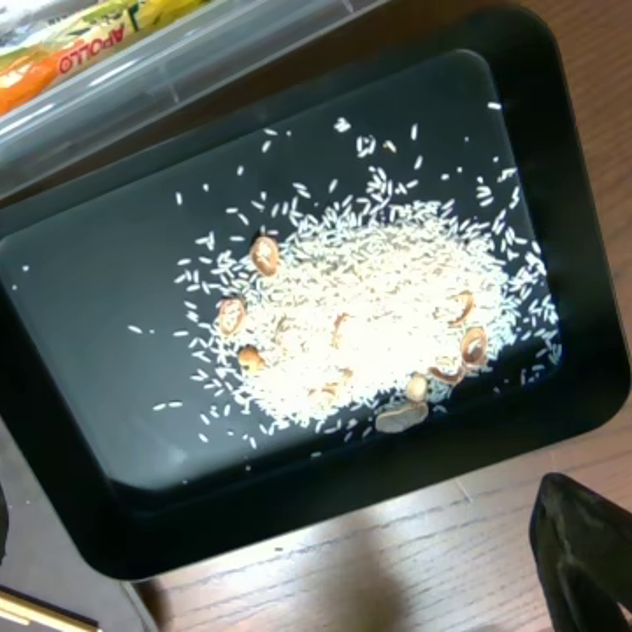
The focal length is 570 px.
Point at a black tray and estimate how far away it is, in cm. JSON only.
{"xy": [164, 501], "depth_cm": 31.4}
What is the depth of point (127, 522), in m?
0.31
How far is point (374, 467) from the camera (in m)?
0.29
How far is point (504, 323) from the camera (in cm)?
28.2
